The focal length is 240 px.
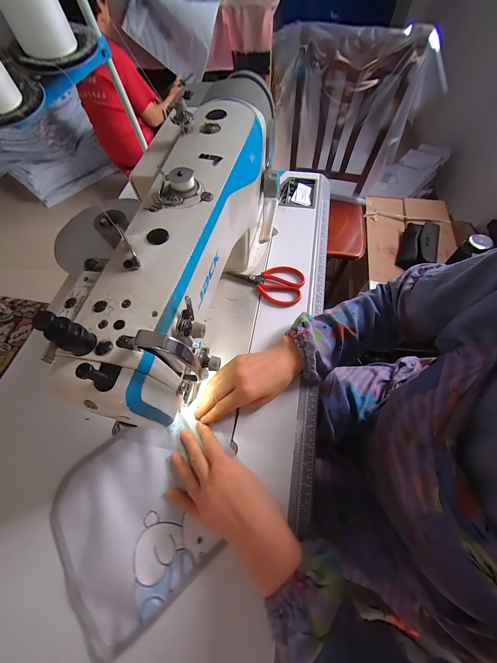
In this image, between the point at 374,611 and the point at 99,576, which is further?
the point at 374,611

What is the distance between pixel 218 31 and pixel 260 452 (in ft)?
7.478

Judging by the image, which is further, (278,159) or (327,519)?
(278,159)

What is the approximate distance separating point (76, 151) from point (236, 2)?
4.411 feet

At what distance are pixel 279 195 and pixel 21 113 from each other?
0.482 metres

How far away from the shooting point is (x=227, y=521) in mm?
265

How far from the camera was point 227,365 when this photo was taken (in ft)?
1.236

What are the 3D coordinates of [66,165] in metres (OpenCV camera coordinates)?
(-1.319, -1.204, 1.722)

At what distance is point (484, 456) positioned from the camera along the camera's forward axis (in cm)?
20.5

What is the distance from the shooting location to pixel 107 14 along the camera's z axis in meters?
1.097

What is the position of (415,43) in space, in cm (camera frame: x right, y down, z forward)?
(47.5, -81.8, 67.3)

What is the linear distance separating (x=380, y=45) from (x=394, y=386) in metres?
0.965

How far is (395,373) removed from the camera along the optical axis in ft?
1.661

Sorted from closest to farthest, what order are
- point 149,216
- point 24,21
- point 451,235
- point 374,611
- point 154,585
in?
1. point 149,216
2. point 154,585
3. point 24,21
4. point 374,611
5. point 451,235

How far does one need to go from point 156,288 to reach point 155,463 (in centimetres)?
27.1

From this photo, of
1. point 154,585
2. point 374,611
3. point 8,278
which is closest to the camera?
point 154,585

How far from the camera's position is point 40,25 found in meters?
0.336

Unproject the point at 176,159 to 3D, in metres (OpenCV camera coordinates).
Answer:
(-0.085, -0.202, 0.278)

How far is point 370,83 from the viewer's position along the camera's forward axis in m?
0.769

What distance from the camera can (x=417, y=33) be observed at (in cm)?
65.5

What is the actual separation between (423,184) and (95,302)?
1.931 m

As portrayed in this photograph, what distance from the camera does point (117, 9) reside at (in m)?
1.357
